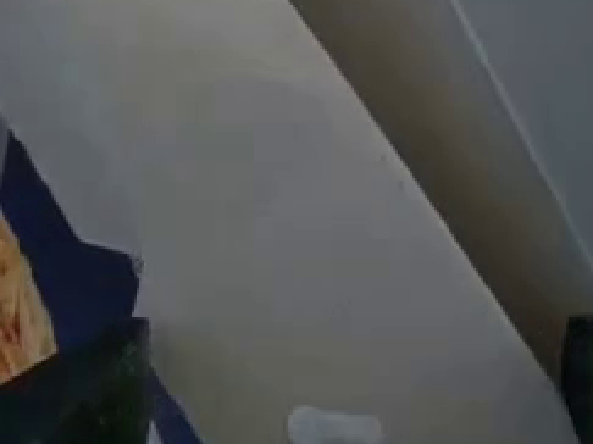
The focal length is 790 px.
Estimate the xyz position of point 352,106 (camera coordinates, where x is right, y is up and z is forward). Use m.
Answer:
(0.007, 0.015, 0.102)

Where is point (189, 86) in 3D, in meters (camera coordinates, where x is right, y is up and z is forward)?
(-0.014, 0.018, 0.104)

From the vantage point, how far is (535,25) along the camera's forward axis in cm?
11.1

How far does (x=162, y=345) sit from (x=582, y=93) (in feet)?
0.22

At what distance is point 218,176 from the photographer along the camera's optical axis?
0.343 ft

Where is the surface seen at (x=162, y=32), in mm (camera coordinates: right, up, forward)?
(-18, 25, 104)

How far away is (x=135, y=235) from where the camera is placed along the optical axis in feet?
0.36

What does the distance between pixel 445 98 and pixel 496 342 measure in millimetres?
37

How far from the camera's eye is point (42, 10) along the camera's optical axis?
0.355ft

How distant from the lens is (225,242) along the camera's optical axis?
0.345 feet

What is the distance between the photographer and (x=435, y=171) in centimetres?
12.0

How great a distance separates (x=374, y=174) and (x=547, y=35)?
0.03m

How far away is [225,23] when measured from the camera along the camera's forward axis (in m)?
0.10

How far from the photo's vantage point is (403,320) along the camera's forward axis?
10.2cm

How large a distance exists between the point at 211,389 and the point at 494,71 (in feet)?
0.20

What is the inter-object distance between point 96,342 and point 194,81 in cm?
3.6

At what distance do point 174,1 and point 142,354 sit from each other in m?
0.05

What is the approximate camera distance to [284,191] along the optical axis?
10.3 cm
